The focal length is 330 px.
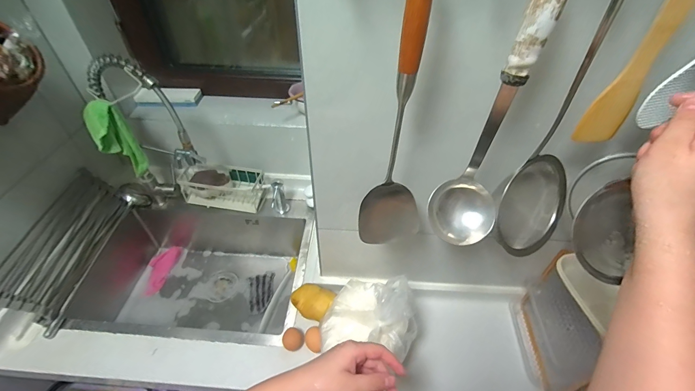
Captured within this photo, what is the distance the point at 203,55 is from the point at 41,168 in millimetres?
657

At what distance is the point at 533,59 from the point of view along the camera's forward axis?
1.058ft

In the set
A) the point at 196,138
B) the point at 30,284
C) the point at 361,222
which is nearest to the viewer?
the point at 361,222

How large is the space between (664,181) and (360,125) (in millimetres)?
353

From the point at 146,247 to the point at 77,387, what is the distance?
398mm

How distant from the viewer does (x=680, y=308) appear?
266mm

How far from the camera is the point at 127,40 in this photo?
85.7 centimetres

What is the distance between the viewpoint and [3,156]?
63.4 cm

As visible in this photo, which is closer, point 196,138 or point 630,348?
point 630,348

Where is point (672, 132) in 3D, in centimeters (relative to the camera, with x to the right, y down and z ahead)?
(28.5, -5.5, 28.6)

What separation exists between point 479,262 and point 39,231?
3.231ft

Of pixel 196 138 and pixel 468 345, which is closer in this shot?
pixel 468 345

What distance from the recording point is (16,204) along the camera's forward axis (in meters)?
0.685

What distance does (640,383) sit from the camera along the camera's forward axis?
0.869 feet

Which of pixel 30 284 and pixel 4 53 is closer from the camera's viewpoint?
pixel 4 53

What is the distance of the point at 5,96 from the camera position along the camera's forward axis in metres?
0.551

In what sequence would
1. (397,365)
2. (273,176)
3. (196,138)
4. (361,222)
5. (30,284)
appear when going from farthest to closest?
(273,176)
(196,138)
(30,284)
(361,222)
(397,365)

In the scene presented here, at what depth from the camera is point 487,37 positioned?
1.268 feet

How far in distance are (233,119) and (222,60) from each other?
0.579 metres

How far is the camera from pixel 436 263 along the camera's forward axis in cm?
74.3

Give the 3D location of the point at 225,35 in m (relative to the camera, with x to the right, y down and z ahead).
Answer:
(-0.520, -0.683, 1.388)

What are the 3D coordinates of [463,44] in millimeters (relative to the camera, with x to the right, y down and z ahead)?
(140, -183, 393)

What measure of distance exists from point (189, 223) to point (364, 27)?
0.892m
